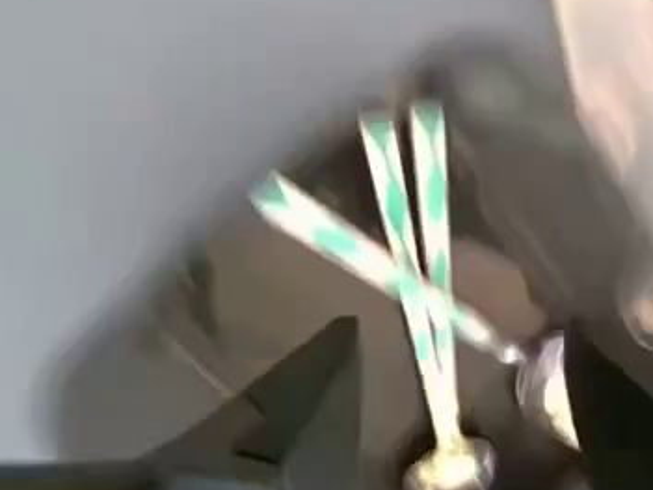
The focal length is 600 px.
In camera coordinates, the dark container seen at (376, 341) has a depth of 0.23 metres.
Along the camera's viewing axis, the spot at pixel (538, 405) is 0.24 metres out.
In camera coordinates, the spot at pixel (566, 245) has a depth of 0.22 metres.
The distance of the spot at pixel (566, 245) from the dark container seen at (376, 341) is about 0.08 metres.
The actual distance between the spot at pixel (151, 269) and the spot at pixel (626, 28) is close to 0.18 metres.
